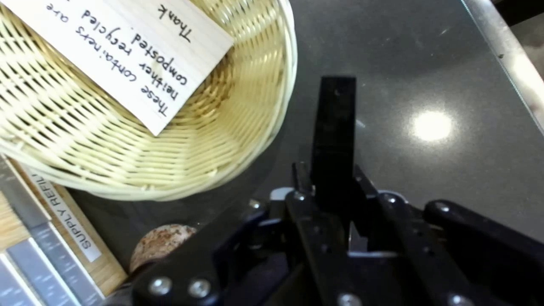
> What's the distance from my viewpoint to the point at (446,160)?
(1) 20 centimetres
(2) 11 centimetres
1
> Tell me how far into the scene the point at (120,194) sits, measured from the camera.
(1) 15 centimetres
(2) 28 centimetres
1
> Is the point at (58,125) farther from the camera than the point at (407,122), or is it the other way around?
(1) the point at (407,122)
(2) the point at (58,125)
1
> So how far away from us is the point at (106,131) in this picture?
(1) 12 centimetres
(2) 27 centimetres
(3) 40 centimetres
(4) 18 centimetres
4
> Along the viewing direction, how far away is the point at (279,144)?
(1) 6 centimetres
(2) 11 centimetres
(3) 3 centimetres
(4) 21 centimetres
4
